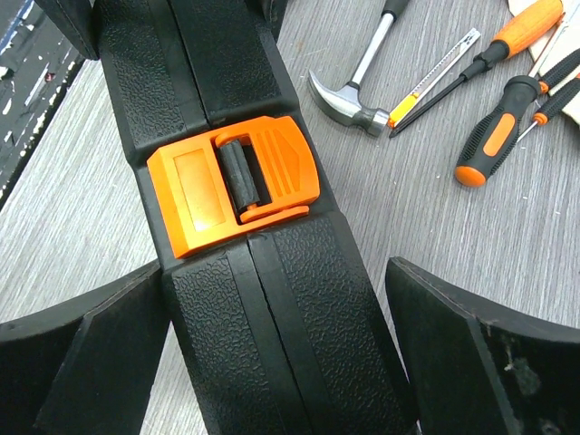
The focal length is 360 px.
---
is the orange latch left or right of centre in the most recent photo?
left

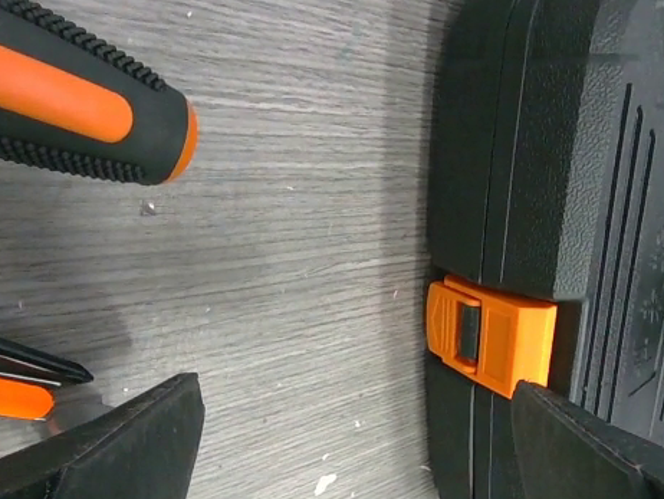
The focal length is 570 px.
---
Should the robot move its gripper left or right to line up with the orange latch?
right

